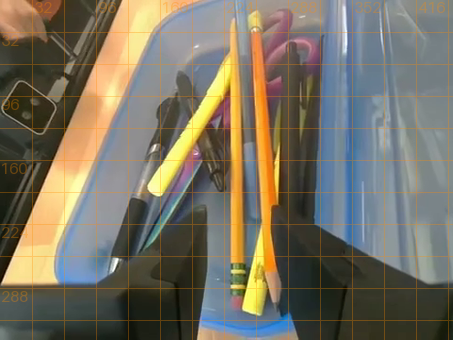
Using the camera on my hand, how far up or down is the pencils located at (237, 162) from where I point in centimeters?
up by 0.4 centimetres
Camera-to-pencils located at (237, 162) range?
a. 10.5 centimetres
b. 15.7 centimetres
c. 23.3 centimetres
b.
